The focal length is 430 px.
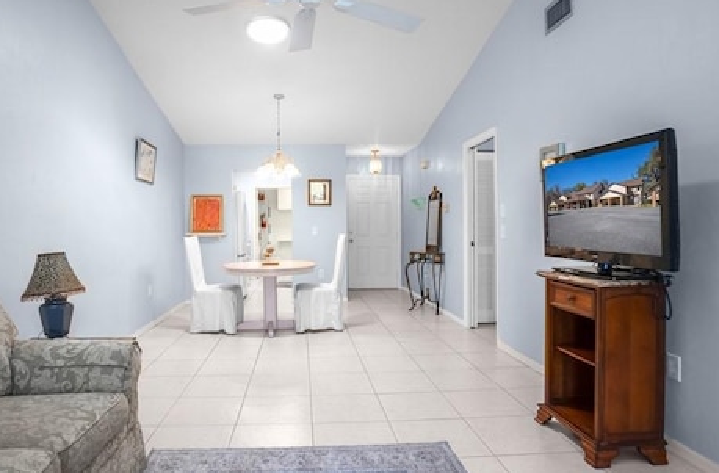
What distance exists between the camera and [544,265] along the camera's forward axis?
132 inches

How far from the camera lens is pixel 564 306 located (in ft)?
7.89

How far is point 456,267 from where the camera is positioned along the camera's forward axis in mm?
5161

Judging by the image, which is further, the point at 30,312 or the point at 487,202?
the point at 487,202

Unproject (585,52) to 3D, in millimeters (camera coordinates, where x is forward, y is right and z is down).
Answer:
(2891, 1422, -1178)

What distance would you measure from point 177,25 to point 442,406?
12.4ft

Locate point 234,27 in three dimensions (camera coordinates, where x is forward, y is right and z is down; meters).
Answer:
(3.78, -1.15, -1.89)

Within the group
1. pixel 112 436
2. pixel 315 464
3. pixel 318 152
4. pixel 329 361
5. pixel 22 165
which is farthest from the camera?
pixel 318 152

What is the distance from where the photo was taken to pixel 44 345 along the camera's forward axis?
5.85 feet

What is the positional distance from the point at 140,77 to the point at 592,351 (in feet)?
15.4

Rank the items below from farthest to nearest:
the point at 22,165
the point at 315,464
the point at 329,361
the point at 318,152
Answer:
the point at 318,152 → the point at 329,361 → the point at 22,165 → the point at 315,464

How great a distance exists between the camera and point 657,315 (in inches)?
85.0

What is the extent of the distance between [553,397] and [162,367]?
9.35 feet

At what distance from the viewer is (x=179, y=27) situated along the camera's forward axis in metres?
3.70

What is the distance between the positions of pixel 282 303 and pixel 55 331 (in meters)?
4.28

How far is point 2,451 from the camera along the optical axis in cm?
119

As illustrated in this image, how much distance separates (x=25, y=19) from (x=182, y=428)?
2.70 metres

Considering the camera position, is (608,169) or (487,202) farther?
(487,202)

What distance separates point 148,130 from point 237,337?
2546 mm

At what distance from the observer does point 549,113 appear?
3280 millimetres

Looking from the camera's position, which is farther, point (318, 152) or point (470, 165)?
point (318, 152)

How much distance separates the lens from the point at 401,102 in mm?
5356

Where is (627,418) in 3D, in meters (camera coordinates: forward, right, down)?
(2.17, 1.25, 0.86)
